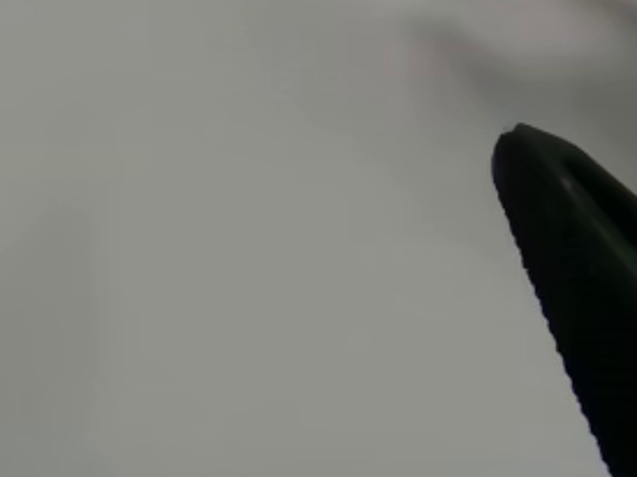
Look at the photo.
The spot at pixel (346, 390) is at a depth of 0.26 metres.
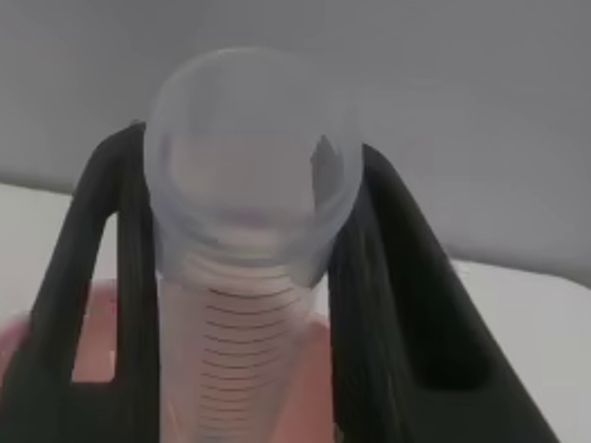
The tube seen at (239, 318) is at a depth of 0.12 metres.
